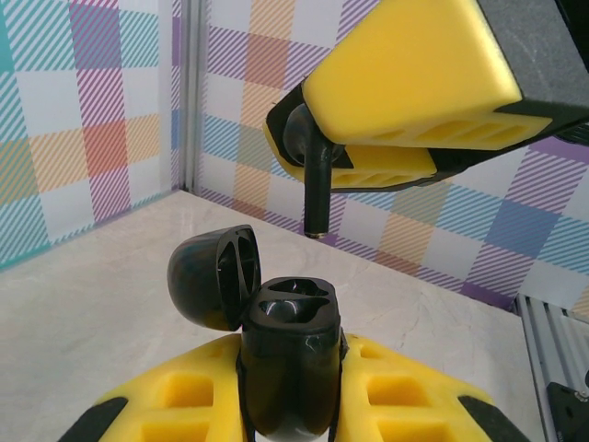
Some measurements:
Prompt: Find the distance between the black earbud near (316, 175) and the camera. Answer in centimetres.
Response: 8.0 centimetres.

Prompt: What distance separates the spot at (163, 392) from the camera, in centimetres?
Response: Estimated at 7.1 centimetres.

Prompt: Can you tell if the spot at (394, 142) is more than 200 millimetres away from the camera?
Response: No.

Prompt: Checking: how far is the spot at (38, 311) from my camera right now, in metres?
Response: That's 0.450 metres.

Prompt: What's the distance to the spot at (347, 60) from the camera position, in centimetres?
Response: I'd say 7.3 centimetres.

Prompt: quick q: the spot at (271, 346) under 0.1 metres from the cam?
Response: Yes.

